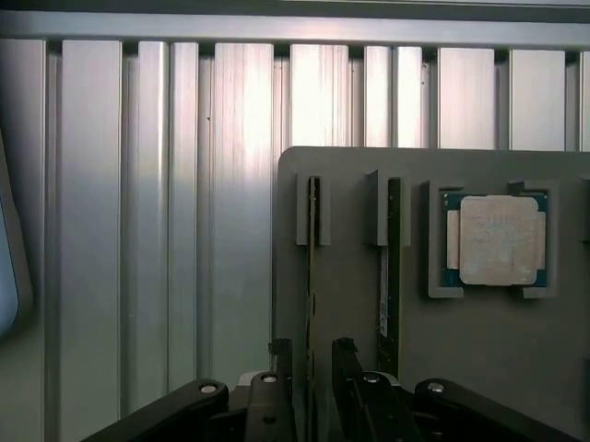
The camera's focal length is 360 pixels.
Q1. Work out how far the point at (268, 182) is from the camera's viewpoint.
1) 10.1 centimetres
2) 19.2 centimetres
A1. 2)

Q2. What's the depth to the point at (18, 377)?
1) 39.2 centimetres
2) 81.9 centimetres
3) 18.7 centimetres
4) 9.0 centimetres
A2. 3)

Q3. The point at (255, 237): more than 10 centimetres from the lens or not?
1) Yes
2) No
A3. 1)

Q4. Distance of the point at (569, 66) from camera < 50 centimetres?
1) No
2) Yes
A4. 2)

